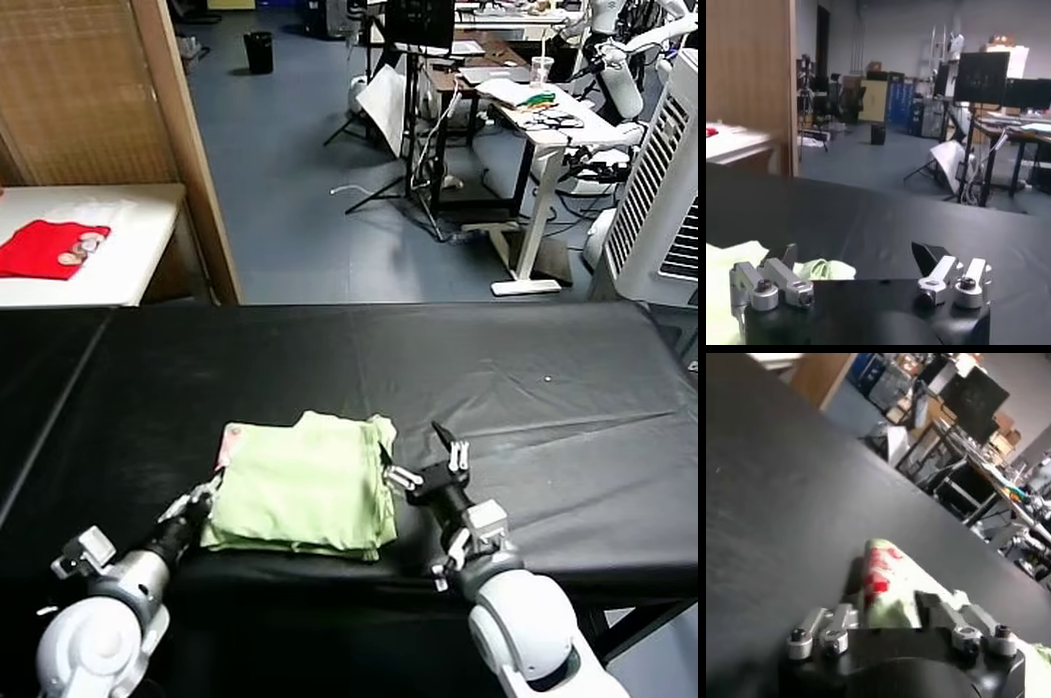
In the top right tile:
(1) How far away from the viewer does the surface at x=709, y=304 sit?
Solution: 26.8 centimetres.
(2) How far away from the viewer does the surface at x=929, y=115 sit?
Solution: 628.8 centimetres.
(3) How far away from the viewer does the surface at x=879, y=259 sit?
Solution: 39.5 centimetres.
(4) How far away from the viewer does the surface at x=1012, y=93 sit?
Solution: 372.4 centimetres.
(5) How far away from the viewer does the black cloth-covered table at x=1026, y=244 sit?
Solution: 47.7 centimetres.
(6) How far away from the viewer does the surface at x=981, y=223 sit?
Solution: 52.9 centimetres.
